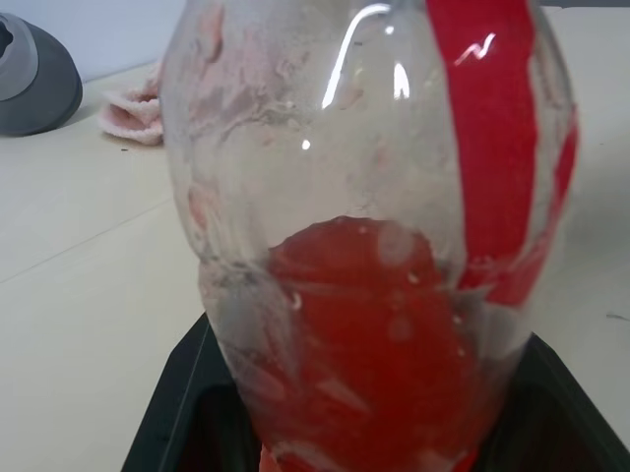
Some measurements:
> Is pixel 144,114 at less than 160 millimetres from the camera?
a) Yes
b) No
b)
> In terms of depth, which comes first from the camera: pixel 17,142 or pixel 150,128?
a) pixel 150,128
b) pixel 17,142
a)
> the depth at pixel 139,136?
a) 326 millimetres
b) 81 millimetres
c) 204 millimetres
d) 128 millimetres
a)
